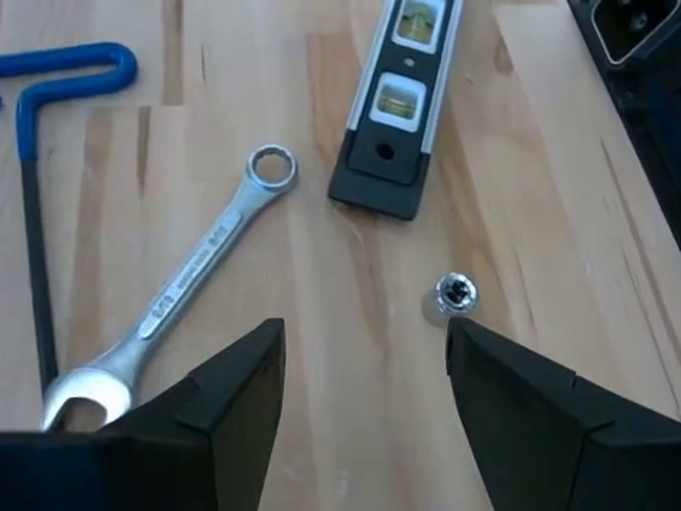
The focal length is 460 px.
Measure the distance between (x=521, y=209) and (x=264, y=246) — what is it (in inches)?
4.79

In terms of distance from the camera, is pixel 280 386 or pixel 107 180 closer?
pixel 280 386

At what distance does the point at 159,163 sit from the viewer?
0.201 meters

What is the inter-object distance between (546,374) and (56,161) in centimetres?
20.6

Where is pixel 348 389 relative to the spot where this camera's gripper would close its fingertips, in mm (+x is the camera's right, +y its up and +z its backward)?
(-5, -31, -65)

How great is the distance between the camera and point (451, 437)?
173 mm

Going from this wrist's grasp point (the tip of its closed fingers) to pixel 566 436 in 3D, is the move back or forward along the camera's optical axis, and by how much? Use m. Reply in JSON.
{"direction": "back", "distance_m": 0.047}

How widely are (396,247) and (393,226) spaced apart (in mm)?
10

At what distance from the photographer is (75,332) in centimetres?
16.8

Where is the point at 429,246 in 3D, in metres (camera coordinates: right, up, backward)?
(0.039, 0.004, -0.204)

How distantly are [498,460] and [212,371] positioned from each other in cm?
5.3

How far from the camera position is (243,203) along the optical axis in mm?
194

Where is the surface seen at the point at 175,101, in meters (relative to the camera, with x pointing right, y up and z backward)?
(-0.078, 0.073, -0.216)

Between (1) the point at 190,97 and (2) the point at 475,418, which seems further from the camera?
(1) the point at 190,97

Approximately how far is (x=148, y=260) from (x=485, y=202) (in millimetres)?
152

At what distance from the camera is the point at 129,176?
197 millimetres

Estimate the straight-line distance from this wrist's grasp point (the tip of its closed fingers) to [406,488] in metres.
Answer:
0.085

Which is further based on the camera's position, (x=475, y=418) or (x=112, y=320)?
(x=112, y=320)

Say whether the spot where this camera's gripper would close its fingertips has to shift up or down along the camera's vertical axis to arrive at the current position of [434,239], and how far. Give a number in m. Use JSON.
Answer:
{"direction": "up", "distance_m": 0.027}

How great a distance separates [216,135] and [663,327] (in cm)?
21.9

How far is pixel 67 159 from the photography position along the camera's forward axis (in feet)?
0.642

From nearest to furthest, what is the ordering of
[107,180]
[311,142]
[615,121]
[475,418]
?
[475,418]
[107,180]
[311,142]
[615,121]

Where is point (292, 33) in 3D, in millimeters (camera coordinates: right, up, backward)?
(-25, 118, -244)

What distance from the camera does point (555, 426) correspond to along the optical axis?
6.5cm

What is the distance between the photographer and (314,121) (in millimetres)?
222

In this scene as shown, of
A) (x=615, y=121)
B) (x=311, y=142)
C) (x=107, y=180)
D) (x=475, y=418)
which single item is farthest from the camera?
(x=615, y=121)

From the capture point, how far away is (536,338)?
19.4cm
